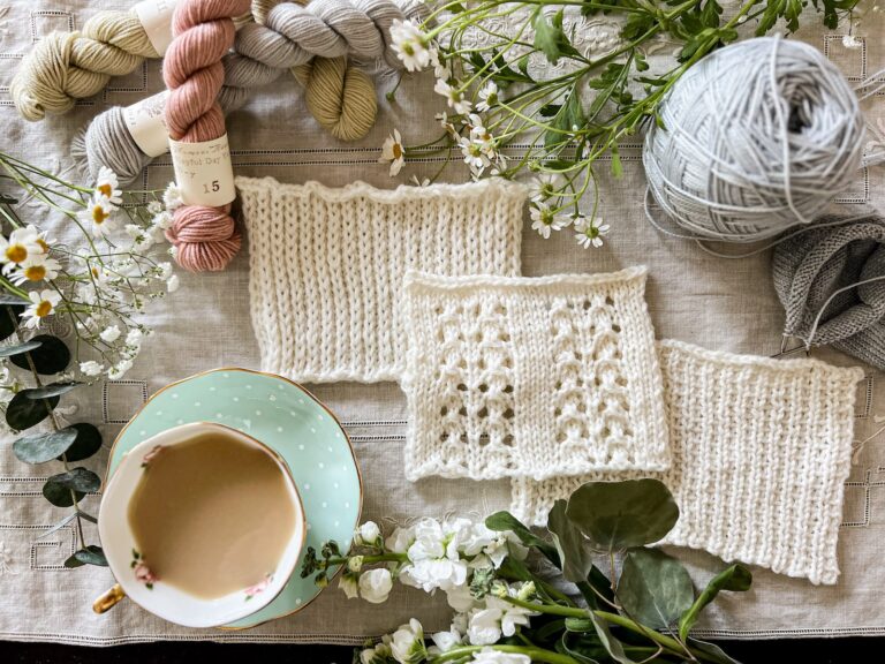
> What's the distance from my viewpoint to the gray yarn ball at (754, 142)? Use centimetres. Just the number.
49.4
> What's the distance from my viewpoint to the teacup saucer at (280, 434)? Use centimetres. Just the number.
56.7
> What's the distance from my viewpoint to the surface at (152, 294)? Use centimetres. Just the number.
58.7
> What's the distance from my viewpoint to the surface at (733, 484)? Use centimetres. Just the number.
58.5
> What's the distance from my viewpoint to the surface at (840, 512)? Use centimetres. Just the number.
58.2
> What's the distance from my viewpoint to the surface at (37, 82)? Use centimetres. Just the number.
56.1
